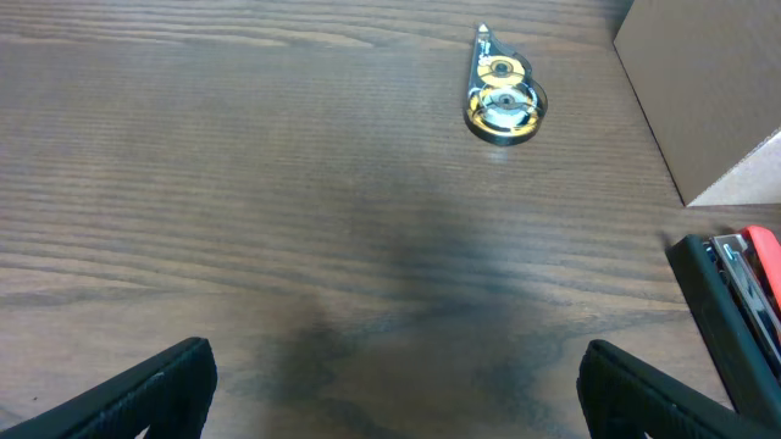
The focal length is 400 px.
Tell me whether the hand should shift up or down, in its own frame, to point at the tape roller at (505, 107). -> Up
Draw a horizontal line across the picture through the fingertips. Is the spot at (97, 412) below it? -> Yes
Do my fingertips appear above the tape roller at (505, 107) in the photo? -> No
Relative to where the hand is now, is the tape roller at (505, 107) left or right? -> Right
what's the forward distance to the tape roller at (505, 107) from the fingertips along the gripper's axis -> Approximately 16.2 centimeters
